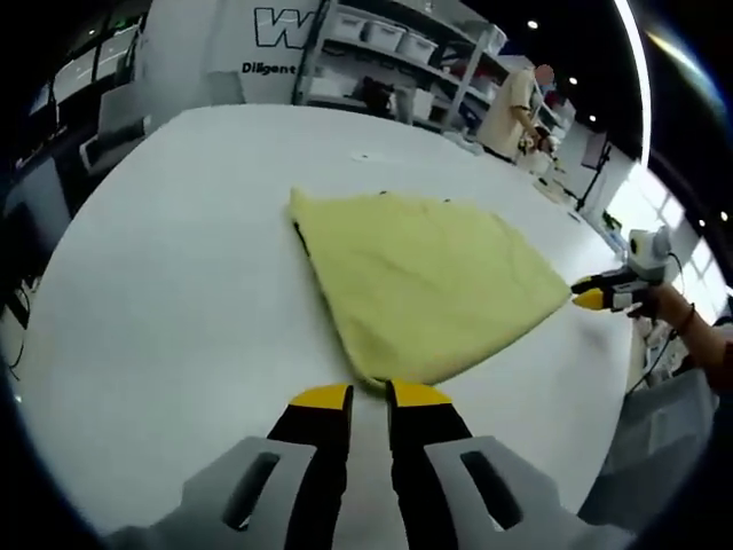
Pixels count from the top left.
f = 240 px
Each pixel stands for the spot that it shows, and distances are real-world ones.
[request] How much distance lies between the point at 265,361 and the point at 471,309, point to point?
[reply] about 168 millimetres
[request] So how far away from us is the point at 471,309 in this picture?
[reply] about 199 millimetres
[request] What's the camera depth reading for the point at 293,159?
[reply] about 325 millimetres
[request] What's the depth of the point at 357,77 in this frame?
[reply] about 1956 millimetres
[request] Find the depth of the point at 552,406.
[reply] about 149 millimetres
